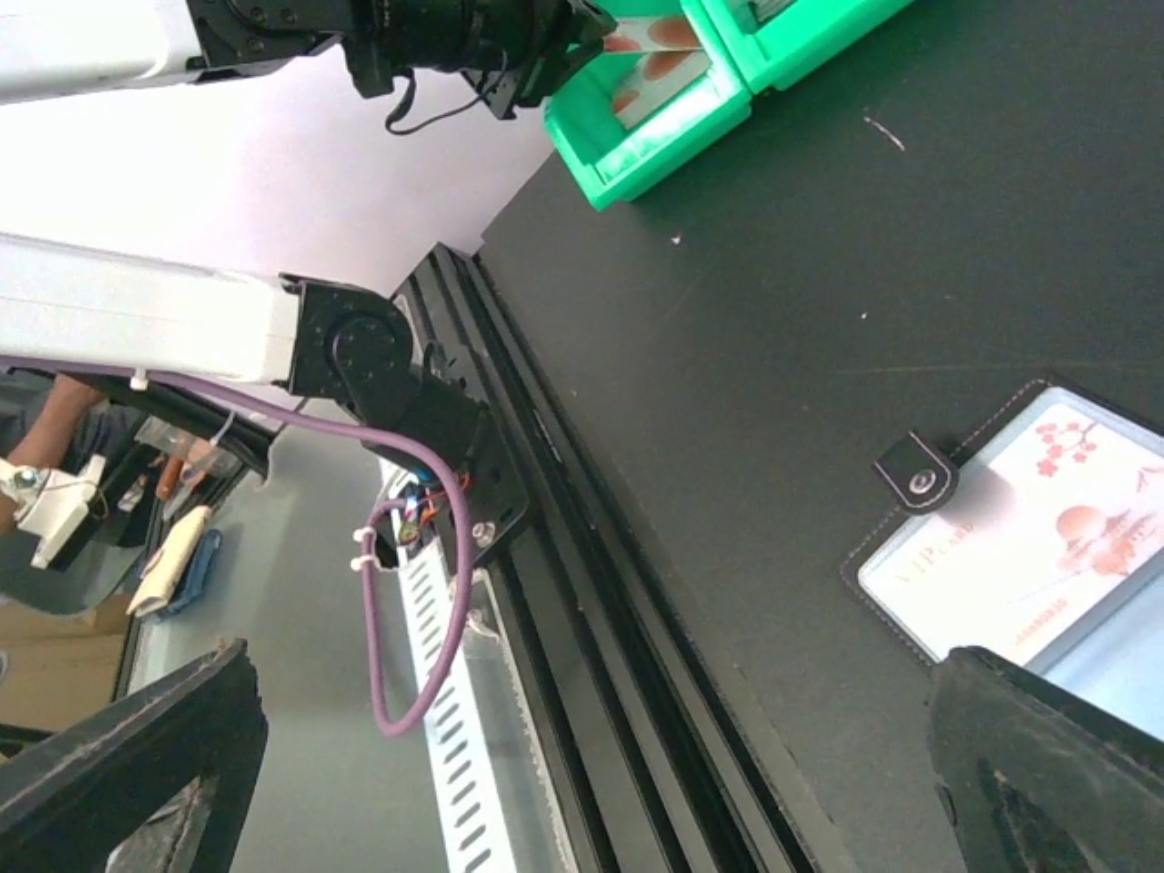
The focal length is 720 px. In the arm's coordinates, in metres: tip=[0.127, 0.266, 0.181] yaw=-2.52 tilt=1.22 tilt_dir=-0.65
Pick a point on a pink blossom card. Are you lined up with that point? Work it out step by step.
Pink blossom card: pixel (1048, 535)
Going straight down, the gripper lands at: (986, 847)
Gap right in the image ≈ 0.048 m
Gap up in the image ≈ 0.080 m
Image right, in the arm's axes = (cos(yaw), sin(yaw)) = (cos(-2.52), sin(-2.52)) = (-0.813, -0.582)
Image up, in the arm's axes = (-sin(yaw), cos(yaw)) = (0.582, -0.813)
Move = gap right × image right + gap up × image up = 0.048 × (-0.813, -0.582) + 0.080 × (0.582, -0.813) = (0.008, -0.093) m
New position = tip + move = (0.127, 0.266) + (0.008, -0.093) = (0.135, 0.173) m
Length of the move = √(0.008² + (-0.093)²) = 0.093 m
Lined up (within 0.02 m)? 0.093 ≥ 0.02, so no
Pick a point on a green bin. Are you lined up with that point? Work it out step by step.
Green bin: pixel (615, 162)
Going straight down, the gripper lands at: (986, 847)
Gap right in the image ≈ -0.084 m
Gap up in the image ≈ 0.388 m
Image right, in the arm's axes = (cos(yaw), sin(yaw)) = (cos(-2.52), sin(-2.52)) = (-0.813, -0.582)
Image up, in the arm's axes = (-sin(yaw), cos(yaw)) = (0.582, -0.813)
Move = gap right × image right + gap up × image up = -0.084 × (-0.813, -0.582) + 0.388 × (0.582, -0.813) = (0.294, -0.267) m
New position = tip + move = (0.127, 0.266) + (0.294, -0.267) = (0.421, -0.001) m
Length of the move = √(0.294² + (-0.267)²) = 0.397 m
Lined up (within 0.02 m)? 0.397 ≥ 0.02, so no
